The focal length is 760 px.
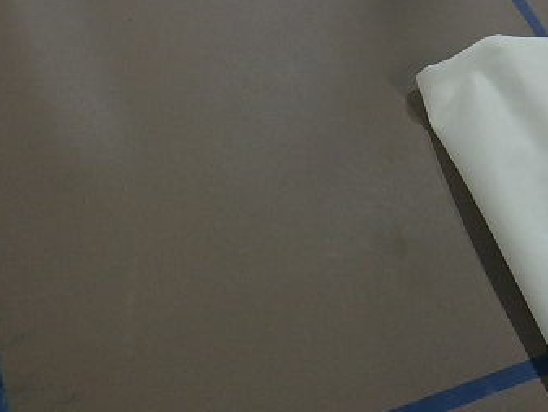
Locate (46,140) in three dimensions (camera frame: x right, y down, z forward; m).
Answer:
(-0.128, -0.037, 0.429)

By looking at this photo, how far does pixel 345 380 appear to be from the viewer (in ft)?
1.255

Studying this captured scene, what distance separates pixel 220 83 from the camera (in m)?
0.467

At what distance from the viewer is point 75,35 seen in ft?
1.544

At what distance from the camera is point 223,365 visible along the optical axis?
37.9cm

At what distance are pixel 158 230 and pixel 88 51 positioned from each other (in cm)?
13.2

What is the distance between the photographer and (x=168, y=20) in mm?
487

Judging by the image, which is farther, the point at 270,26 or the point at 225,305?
the point at 270,26

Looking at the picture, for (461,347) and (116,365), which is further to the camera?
(461,347)

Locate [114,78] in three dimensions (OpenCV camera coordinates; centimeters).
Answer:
(-9.6, -7.7, 45.8)

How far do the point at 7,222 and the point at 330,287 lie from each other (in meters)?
0.174

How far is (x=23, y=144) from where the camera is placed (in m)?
0.427

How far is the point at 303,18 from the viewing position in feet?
1.655

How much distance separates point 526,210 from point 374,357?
0.444ft

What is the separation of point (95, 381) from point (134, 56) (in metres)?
0.204

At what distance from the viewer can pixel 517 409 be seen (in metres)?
0.388

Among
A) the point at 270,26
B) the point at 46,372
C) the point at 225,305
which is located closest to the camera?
the point at 46,372

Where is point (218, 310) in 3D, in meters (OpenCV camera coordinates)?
(-0.028, 0.054, 0.393)

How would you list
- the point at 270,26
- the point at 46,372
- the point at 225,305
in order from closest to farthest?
the point at 46,372
the point at 225,305
the point at 270,26

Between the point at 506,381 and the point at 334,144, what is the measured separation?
0.544 feet

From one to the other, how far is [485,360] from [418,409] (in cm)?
4.7

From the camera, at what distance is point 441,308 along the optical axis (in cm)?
41.0
